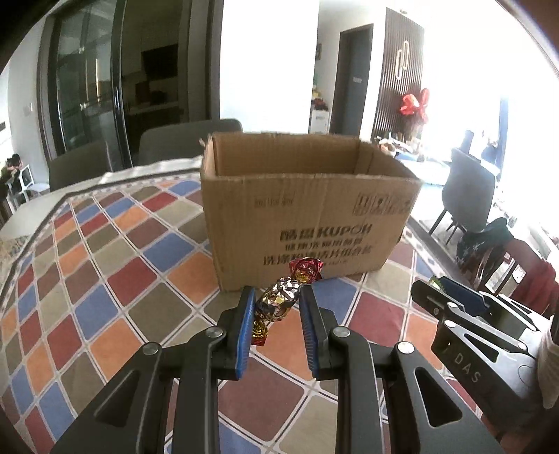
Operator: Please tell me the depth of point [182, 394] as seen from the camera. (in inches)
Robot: I'd estimate 1.7 inches.
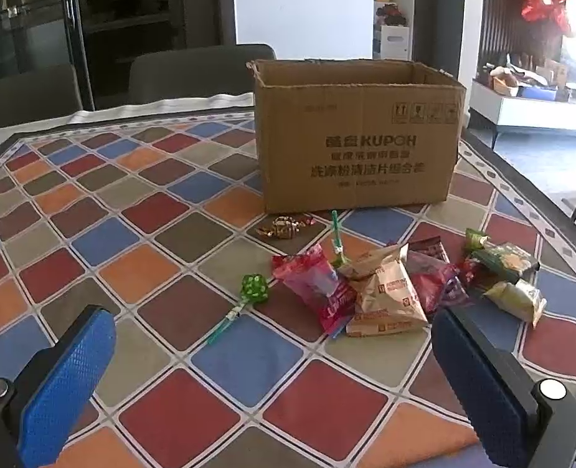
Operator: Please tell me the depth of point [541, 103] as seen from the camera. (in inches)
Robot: I'd estimate 82.7 inches.
